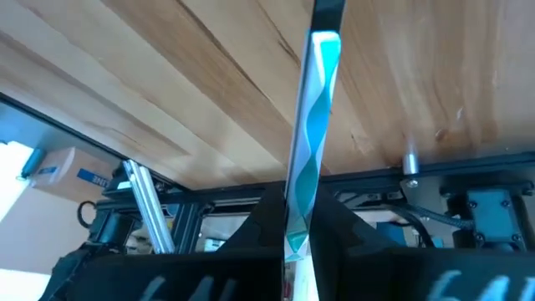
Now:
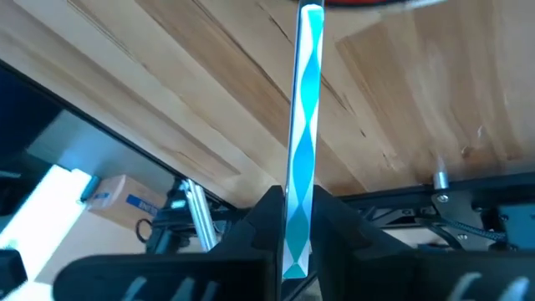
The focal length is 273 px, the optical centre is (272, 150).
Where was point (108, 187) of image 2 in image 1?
[55, 161]
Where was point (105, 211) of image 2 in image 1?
[53, 187]
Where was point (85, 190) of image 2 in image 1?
[27, 164]
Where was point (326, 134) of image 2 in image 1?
[288, 111]
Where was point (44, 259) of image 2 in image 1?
out of view
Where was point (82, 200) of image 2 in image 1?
[24, 175]
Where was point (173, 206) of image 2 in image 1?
[119, 187]
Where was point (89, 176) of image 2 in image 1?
[30, 149]
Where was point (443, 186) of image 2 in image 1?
[413, 170]
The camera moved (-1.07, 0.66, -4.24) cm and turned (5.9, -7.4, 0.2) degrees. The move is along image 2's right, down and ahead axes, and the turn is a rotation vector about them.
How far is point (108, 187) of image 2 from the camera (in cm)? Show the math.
In image 1: (55, 161)
Lens distortion: small
Without the rotation = (55, 161) rotated by (-5.9, 7.4, -0.2) degrees = (106, 188)
Disparity in x = 106 − 108 = -2 px, too small to triangulate
Depth by eye ≈ 324.1 cm
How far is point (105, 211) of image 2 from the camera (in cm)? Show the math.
In image 1: (53, 187)
Lens distortion: small
Without the rotation = (53, 187) rotated by (-5.9, 7.4, -0.2) degrees = (103, 212)
Disparity in x = 103 − 105 = -2 px, too small to triangulate
Depth by eye ≈ 303.0 cm
